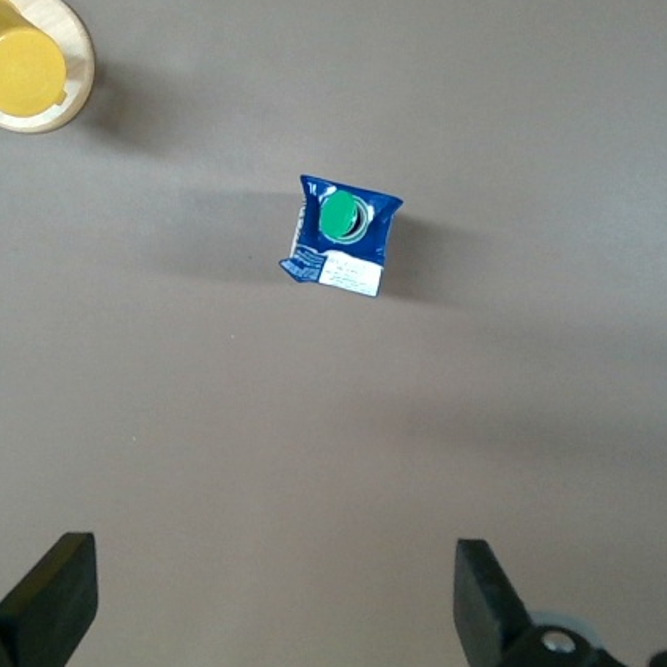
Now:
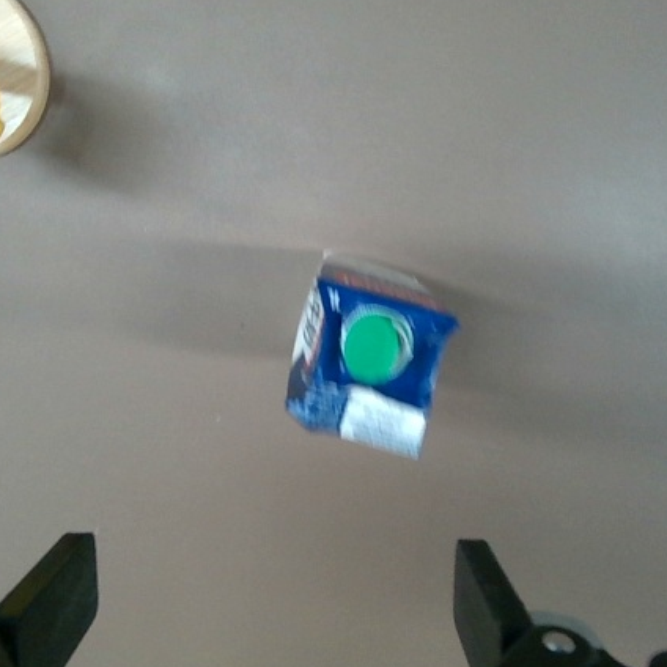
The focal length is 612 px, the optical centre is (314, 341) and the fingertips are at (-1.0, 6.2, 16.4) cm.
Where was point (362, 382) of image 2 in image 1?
[334, 243]
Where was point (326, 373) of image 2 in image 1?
[308, 241]
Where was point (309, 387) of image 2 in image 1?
[296, 251]
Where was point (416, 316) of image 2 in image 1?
[372, 198]
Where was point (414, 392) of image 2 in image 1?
[372, 254]
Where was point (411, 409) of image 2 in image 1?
[370, 265]
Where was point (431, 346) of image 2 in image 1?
[385, 222]
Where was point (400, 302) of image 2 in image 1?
[360, 189]
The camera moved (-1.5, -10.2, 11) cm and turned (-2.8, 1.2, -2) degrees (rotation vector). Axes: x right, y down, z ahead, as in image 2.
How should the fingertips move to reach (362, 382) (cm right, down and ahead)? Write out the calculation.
In image 1: (334, 243)
Lens distortion: small
Without the rotation = (334, 243) rotated by (2.8, -1.2, 2) degrees = (325, 213)
Shift in y = 213 - 382 = -169 px
Pixels from centre = 213 - 341 = -128 px
Depth = (focal length * move down - pixels from centre * move ahead) / shift = (612 * (-10.2) - (-128) * 11) / (-169) = (-6242.4 - (-1408)) / (-169) = -4834.4 / (-169) = 28.6 cm
Right of the camera = (x - centre x) * depth / focal length = (362 - 314) * 28.6 / 612 = 2.2 cm
Down from the camera = (y - centre y) * depth / focal length = (382 - 341) * 28.6 / 612 = 1.9 cm
Offset = (right, down, depth) - fingertips = (2.2, 1.9, 28.6) - (-1.0, 6.2, 16.4) = (3.2, -4.3, 12.2) cm
Between the fingers? no
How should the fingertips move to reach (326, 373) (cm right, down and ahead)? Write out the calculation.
In image 1: (308, 241)
Lens distortion: small
Without the rotation = (308, 241) rotated by (2.8, -1.2, 2) degrees = (299, 210)
Shift in y = 210 - 373 = -163 px
Pixels from centre = 210 - 341 = -131 px
Depth = (focal length * move down - pixels from centre * move ahead) / shift = (612 * (-10.2) - (-131) * 11) / (-163) = (-6242.4 - (-1441)) / (-163) = -4801.4 / (-163) = 29.5 cm
Right of the camera = (x - centre x) * depth / focal length = (326 - 314) * 29.5 / 612 = 0.6 cm
Down from the camera = (y - centre y) * depth / focal length = (373 - 341) * 29.5 / 612 = 1.5 cm
Offset = (right, down, depth) - fingertips = (0.6, 1.5, 29.5) - (-1.0, 6.2, 16.4) = (1.6, -4.7, 13.1) cm
Between the fingers? no
